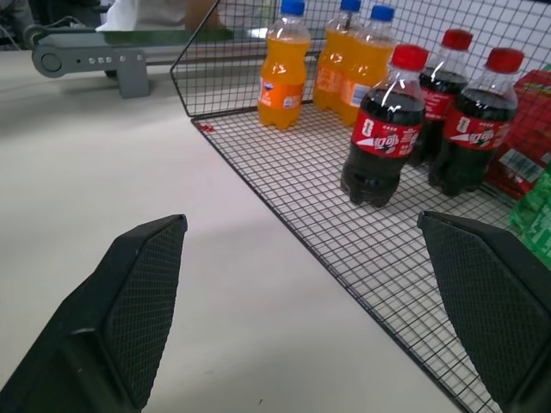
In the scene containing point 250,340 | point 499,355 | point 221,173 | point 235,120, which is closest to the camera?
point 499,355

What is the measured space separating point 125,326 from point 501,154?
0.477 m

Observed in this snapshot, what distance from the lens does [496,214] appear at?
38.4 cm

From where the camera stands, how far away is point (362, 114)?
32.9 centimetres

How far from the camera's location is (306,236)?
1.050ft

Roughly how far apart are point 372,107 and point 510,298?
28.0cm

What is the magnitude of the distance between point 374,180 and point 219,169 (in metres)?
0.171

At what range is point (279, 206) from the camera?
1.146ft

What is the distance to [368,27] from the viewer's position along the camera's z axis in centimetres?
47.0

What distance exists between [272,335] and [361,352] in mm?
63

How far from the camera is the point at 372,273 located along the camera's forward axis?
294 millimetres

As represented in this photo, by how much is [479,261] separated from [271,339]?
0.184 meters

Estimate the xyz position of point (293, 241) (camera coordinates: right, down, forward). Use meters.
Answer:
(0.020, 0.032, 0.313)

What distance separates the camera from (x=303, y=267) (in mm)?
290

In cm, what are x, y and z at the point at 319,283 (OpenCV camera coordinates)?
(4.0, 6.3, 27.8)

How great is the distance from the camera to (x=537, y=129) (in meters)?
0.390

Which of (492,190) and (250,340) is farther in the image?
(492,190)

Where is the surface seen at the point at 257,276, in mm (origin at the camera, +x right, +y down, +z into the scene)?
(-11, 57, 276)

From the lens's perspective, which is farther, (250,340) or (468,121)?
(468,121)

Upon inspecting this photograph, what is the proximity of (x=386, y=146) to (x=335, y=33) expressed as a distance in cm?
24.8

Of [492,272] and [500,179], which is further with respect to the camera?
[500,179]

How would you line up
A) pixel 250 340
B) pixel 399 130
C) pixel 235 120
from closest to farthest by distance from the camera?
pixel 250 340 < pixel 399 130 < pixel 235 120

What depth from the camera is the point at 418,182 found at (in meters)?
0.418
